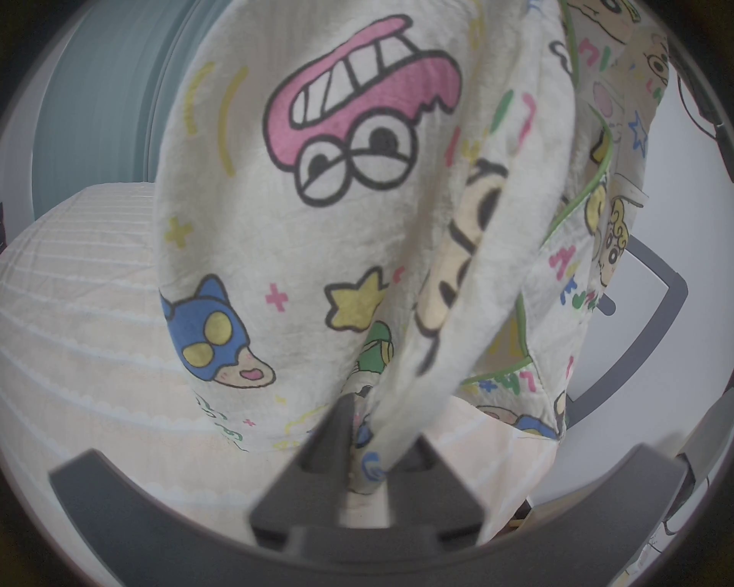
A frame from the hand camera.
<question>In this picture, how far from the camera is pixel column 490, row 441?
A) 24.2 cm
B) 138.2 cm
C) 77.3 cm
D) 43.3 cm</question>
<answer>A</answer>
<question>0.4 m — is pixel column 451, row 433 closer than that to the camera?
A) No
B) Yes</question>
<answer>B</answer>
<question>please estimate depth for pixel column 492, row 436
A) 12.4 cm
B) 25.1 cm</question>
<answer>B</answer>
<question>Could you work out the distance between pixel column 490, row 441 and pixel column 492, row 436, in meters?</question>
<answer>0.014 m</answer>
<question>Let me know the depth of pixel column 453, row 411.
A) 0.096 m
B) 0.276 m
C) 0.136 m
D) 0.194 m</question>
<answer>B</answer>
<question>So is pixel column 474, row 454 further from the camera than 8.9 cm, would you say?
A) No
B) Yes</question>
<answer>B</answer>
